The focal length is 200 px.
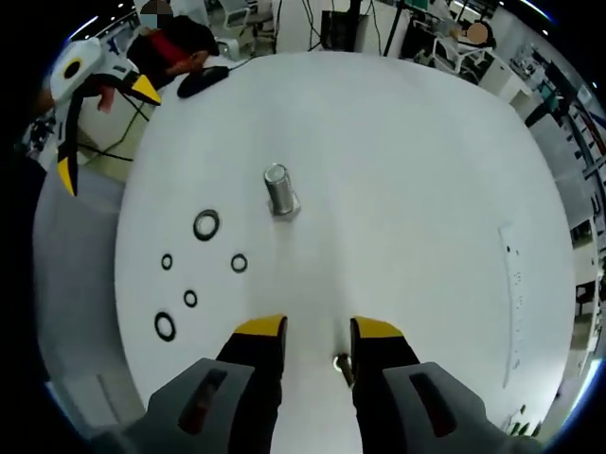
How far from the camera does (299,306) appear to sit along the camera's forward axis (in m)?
0.18

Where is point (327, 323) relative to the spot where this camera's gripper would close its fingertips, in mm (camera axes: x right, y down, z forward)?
(12, 24, 48)

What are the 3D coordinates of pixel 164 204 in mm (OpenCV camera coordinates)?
(-185, -34, 204)

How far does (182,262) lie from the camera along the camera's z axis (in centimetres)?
18.5

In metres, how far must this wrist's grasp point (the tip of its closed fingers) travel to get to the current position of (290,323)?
0.06

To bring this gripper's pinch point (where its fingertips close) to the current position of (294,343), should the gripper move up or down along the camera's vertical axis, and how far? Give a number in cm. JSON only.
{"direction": "down", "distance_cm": 4.3}

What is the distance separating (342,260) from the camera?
0.624ft

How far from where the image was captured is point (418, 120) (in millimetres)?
254

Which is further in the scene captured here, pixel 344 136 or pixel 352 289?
pixel 344 136

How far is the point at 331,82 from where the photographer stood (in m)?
0.27

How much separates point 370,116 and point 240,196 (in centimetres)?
21.2

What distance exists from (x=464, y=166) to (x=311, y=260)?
0.27 m

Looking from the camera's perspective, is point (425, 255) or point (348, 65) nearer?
point (425, 255)

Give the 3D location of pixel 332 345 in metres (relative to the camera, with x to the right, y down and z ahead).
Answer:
(0.021, 0.108, 0.167)

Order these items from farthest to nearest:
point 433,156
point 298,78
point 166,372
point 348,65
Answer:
point 348,65 → point 298,78 → point 433,156 → point 166,372

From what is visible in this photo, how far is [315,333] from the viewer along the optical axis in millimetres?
170

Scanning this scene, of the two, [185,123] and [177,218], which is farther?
[185,123]

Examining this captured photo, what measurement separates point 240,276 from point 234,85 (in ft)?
1.07

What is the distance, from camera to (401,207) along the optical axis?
0.21 m

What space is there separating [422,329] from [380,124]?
0.878ft

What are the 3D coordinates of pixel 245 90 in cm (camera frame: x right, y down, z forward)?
(-10.9, -23.8, 26.5)

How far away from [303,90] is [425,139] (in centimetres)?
20.4

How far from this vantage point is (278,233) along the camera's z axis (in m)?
0.20

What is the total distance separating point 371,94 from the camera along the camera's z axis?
0.27 meters

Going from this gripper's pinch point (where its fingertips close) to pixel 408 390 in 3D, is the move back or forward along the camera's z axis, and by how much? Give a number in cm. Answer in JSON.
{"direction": "back", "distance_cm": 8.3}

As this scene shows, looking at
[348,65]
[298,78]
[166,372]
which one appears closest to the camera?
[166,372]

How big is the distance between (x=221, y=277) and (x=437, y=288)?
9.02 inches
